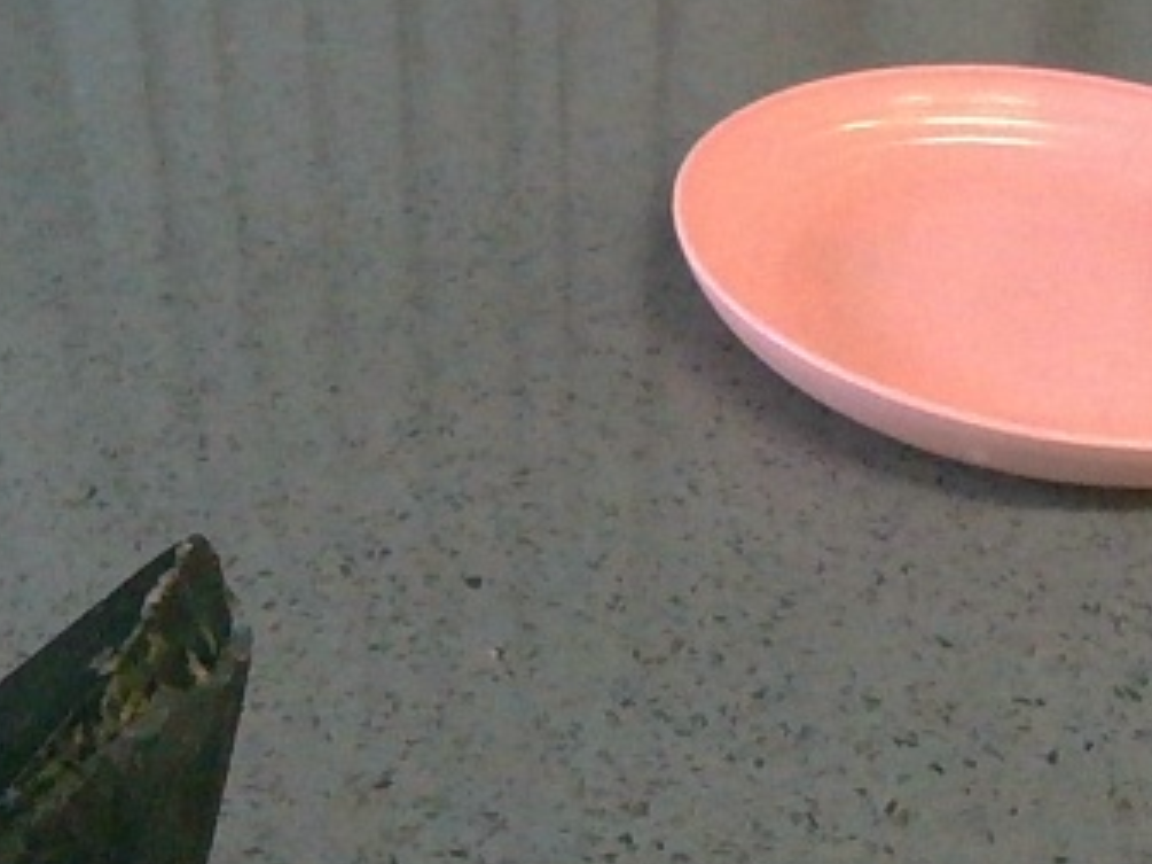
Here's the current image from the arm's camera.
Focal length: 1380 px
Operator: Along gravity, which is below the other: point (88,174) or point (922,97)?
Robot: point (88,174)
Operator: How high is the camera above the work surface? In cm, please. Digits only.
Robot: 18.4
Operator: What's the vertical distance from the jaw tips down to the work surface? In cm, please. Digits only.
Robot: 11.6
